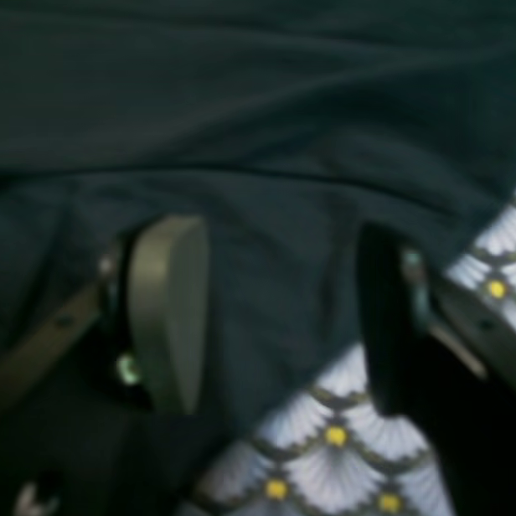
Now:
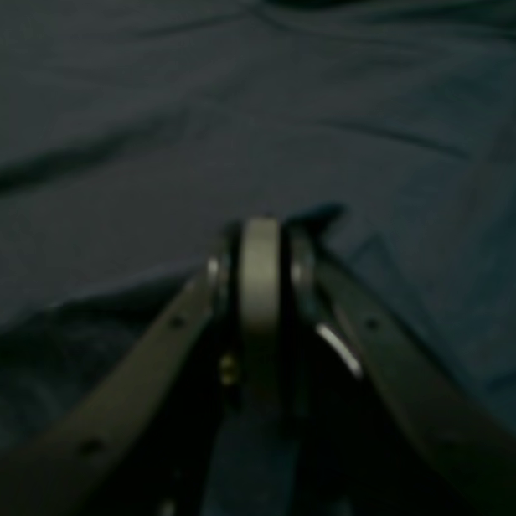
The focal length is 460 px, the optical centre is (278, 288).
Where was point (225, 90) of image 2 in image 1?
out of view
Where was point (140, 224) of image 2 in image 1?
out of view
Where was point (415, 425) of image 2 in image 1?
on the gripper
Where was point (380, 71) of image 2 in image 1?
out of view
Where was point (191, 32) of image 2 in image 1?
out of view
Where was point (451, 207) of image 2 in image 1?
out of view
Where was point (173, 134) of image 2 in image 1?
out of view
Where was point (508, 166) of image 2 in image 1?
out of view
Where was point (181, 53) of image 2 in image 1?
out of view
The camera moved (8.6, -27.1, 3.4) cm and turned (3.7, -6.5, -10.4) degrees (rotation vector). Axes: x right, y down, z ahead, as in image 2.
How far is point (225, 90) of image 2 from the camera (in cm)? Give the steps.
In image 1: out of view, so can't triangulate
Estimated depth ≈ 25.5 cm
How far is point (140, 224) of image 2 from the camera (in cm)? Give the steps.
In image 1: out of view, so can't triangulate
Estimated depth ≈ 23.5 cm
